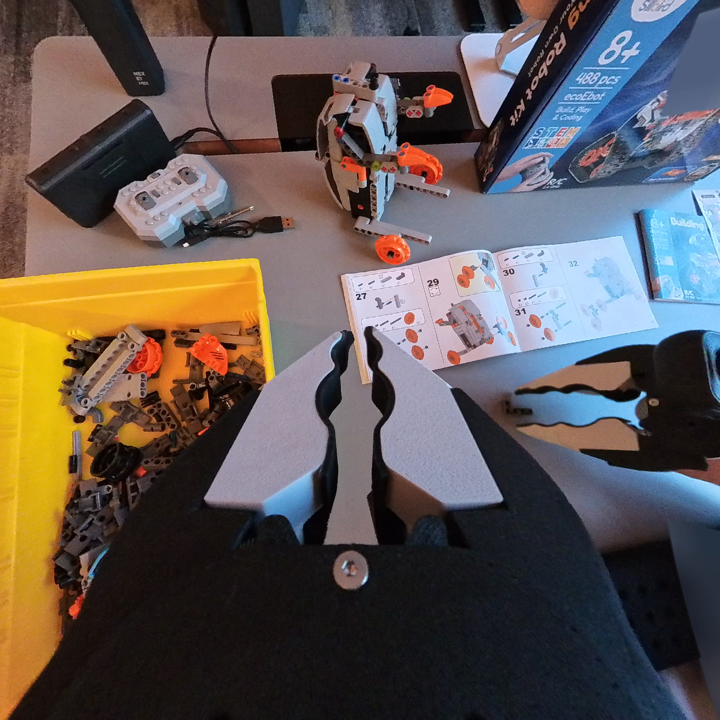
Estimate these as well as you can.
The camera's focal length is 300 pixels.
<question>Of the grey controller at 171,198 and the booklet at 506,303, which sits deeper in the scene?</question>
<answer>Comparing the grey controller at 171,198 with the booklet at 506,303, the object at greater depth is the booklet.</answer>
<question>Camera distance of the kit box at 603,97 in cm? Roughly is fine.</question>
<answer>The distance between the lens and the kit box at 603,97 is 27 cm.</answer>
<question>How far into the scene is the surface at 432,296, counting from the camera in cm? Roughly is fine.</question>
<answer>The surface at 432,296 is at a depth of 34 cm.</answer>
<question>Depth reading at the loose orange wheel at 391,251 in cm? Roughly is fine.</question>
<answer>The depth of the loose orange wheel at 391,251 is 33 cm.</answer>
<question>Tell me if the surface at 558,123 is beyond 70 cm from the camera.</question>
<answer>no</answer>
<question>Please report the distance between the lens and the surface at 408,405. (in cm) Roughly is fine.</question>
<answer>Looking through the camera, the surface at 408,405 is about 9 cm away.</answer>
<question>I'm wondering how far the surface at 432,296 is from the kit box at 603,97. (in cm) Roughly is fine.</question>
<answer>From the kit box at 603,97 to the surface at 432,296 it is 22 cm.</answer>
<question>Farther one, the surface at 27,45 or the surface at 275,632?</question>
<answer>Of the pair the surface at 27,45 and the surface at 275,632, the one farther out is the surface at 27,45.</answer>
